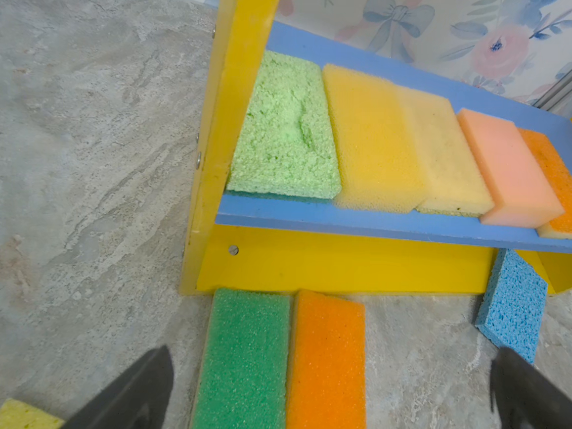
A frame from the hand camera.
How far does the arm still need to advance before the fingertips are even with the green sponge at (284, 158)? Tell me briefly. 12.9 cm.
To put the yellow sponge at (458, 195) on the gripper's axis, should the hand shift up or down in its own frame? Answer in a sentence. Shift down.
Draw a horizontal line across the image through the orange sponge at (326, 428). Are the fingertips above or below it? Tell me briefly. The fingertips appear above the orange sponge at (326, 428) in the image.
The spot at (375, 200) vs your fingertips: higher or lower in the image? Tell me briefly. In the image, the spot at (375, 200) appears higher than the fingertips.
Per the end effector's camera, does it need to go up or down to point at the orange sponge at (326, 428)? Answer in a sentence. Go down.
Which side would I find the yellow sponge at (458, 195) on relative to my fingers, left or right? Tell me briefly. Right, that's it.
